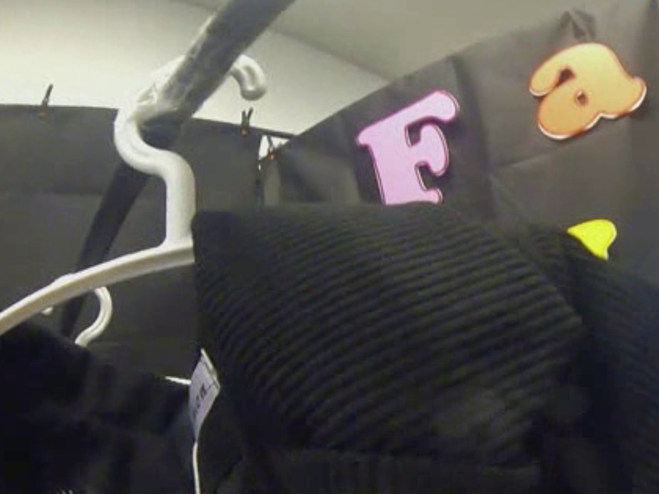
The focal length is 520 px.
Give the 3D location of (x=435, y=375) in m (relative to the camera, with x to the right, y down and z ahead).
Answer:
(0.018, 0.025, 0.082)

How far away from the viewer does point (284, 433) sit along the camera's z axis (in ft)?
0.28

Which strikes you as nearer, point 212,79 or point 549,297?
point 549,297

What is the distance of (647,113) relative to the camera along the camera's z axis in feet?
2.38

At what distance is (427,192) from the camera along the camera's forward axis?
990 millimetres

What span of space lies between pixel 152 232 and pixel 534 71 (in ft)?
2.88

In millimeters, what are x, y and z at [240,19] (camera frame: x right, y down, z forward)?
(-33, -87, 150)

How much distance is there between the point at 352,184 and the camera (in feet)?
3.76

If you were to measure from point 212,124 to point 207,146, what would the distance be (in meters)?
0.10

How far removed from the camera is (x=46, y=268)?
888mm

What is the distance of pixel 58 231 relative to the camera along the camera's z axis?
0.92 meters

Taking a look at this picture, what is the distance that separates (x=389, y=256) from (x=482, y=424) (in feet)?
0.13

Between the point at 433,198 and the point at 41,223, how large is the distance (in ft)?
2.59

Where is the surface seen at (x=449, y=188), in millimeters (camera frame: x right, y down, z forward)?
(227, -133, 956)

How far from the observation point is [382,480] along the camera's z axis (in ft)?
0.25

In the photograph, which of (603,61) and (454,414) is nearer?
(454,414)

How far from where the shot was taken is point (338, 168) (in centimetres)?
118.6

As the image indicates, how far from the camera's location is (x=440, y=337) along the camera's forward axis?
3.32 inches

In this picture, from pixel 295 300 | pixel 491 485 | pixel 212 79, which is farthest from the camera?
pixel 212 79

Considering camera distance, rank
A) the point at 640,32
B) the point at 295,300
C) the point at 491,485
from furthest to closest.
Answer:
1. the point at 640,32
2. the point at 295,300
3. the point at 491,485

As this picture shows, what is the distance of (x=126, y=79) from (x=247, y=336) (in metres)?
1.74

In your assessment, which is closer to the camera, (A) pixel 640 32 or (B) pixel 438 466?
(B) pixel 438 466

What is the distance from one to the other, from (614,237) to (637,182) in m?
0.12
